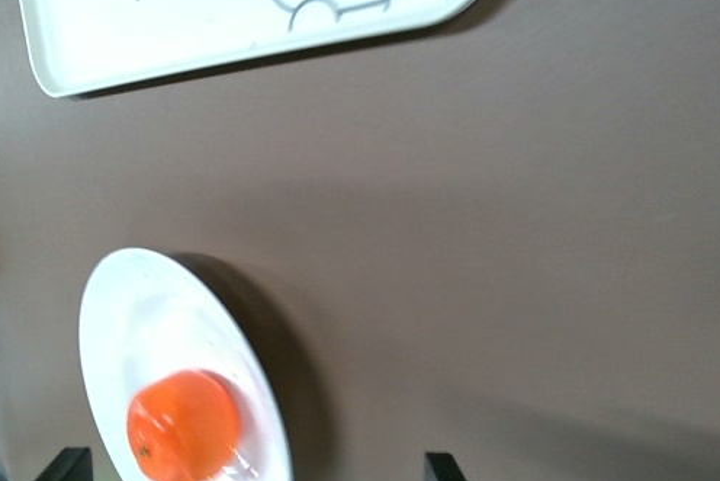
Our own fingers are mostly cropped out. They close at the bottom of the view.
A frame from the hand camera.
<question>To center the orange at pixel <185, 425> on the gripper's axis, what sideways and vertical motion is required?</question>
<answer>6 centimetres to the left, then 6 centimetres down</answer>
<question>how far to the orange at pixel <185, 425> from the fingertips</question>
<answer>18 centimetres</answer>
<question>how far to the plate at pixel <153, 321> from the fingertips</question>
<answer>25 centimetres</answer>
